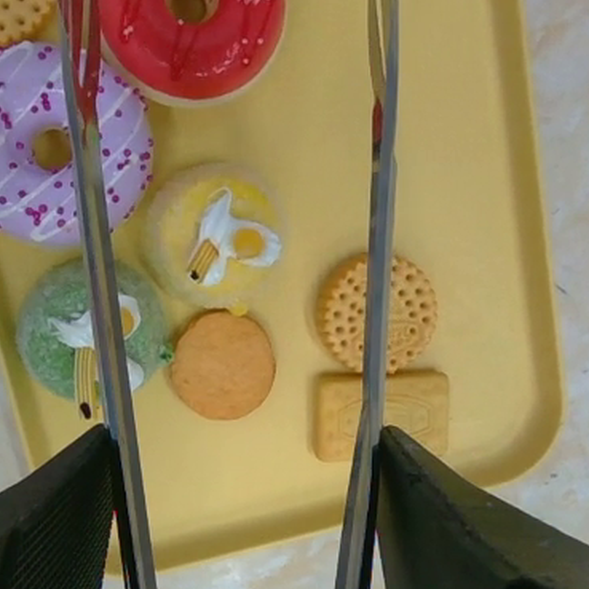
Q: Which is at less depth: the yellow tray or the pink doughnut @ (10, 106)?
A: The pink doughnut.
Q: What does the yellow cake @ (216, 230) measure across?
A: 49 mm.
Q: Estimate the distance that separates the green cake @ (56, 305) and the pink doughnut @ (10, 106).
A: 66 mm.
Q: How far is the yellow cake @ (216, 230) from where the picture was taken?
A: 238 mm.
